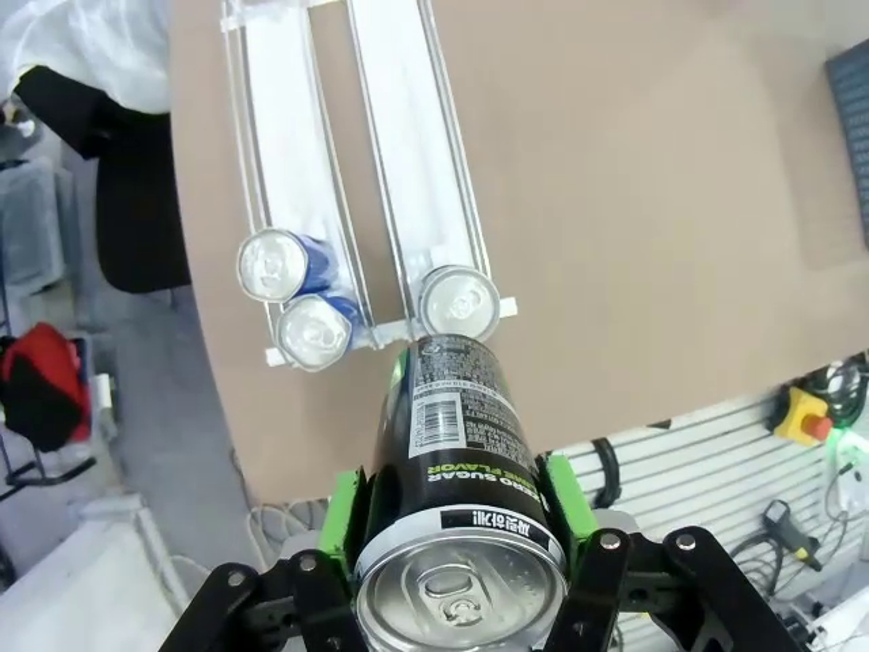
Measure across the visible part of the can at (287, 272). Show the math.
Real size ≈ 4.7 cm
Edge pixels: (287, 231), (287, 299)
Size in the image = 299 - 231 = 68 px
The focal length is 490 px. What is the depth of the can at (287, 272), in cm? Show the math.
Depth = focal length · real size / size in the image = 490 · 4.7 / 68 = 33.9 cm
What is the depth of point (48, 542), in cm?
141.9
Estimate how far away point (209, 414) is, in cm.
138.2
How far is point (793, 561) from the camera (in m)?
0.686
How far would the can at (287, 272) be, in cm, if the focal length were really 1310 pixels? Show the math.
Depth = focal length · real size / size in the image = 1310 · 4.7 / 68 = 90.5 cm
